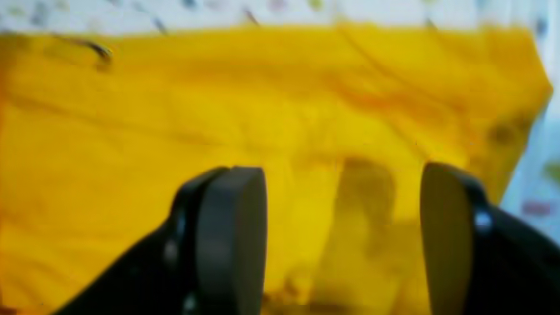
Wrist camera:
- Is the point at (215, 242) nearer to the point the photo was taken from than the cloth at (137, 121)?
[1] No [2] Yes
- [2] Yes
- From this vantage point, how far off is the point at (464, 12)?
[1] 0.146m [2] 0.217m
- [2] 0.217m
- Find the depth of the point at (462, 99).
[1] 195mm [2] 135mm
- [1] 195mm
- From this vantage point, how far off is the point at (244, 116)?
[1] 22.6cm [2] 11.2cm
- [1] 22.6cm
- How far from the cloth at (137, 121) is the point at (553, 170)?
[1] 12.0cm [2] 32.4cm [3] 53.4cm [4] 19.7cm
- [4] 19.7cm
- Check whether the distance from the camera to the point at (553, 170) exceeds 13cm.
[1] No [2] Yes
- [2] Yes
